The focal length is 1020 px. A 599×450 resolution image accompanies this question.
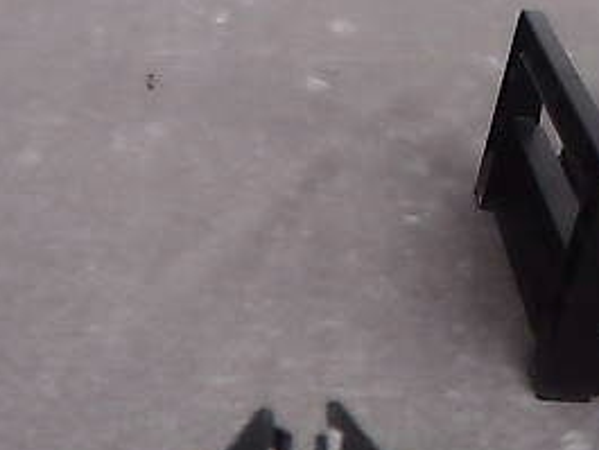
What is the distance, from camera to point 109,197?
388 millimetres

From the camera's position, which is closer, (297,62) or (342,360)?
(342,360)

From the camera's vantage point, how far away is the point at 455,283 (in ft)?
1.201

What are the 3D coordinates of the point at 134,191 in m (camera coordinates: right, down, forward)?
(-0.063, -0.013, 0.393)

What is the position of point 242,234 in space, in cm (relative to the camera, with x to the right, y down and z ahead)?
(-2.1, 0.3, 37.7)

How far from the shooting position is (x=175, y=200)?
1.284ft

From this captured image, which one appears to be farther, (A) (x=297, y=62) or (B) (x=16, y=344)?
(A) (x=297, y=62)

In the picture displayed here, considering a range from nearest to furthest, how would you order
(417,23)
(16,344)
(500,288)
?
(16,344) → (500,288) → (417,23)

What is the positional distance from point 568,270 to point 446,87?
0.217 m

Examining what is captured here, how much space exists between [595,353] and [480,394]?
0.121 feet

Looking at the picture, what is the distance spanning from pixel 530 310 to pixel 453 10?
0.937 ft

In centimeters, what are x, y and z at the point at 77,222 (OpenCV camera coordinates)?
(-8.0, -0.1, 37.1)

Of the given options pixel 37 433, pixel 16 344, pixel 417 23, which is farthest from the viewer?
pixel 417 23

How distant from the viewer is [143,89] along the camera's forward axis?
1.527ft

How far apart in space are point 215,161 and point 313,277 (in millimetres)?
83

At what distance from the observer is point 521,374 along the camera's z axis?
32.8 centimetres

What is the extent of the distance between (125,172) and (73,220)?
0.039 m

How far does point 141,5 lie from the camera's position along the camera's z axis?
21.63 inches

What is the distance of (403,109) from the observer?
478 mm

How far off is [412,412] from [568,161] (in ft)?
0.324

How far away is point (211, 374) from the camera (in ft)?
1.024

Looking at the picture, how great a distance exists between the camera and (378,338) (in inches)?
13.19

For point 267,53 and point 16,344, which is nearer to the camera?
point 16,344
